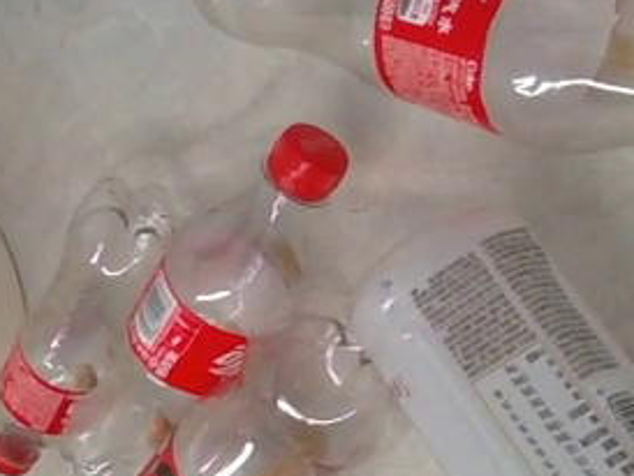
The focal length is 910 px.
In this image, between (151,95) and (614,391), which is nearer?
(614,391)

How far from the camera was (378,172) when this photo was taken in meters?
0.381

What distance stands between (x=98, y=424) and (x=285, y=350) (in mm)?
146

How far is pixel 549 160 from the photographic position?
12.84 inches

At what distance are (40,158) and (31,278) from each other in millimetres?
86

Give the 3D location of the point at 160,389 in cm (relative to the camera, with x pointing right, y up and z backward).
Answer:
(-7.3, -7.0, -41.5)

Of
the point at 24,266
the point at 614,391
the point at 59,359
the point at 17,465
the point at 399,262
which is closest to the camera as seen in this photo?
the point at 614,391

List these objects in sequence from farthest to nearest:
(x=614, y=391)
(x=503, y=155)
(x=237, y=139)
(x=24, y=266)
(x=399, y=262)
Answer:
(x=24, y=266) → (x=237, y=139) → (x=503, y=155) → (x=399, y=262) → (x=614, y=391)

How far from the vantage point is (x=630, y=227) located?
307 mm

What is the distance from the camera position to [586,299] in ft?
1.046

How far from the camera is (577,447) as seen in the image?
0.261 metres

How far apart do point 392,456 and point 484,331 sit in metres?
0.127

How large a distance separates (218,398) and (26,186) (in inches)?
11.46

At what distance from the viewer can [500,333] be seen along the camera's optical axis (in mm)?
277

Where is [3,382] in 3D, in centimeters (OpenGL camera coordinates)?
(-18.4, -8.5, -51.5)

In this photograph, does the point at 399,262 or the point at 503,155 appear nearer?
the point at 399,262

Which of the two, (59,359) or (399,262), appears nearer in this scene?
(399,262)

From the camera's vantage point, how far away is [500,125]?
0.282m

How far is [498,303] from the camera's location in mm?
280

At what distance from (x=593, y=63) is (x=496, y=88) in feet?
0.087

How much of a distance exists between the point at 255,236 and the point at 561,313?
0.155 meters

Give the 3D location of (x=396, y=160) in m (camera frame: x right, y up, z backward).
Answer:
(0.031, 0.031, -0.374)

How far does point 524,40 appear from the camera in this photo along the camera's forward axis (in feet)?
0.862
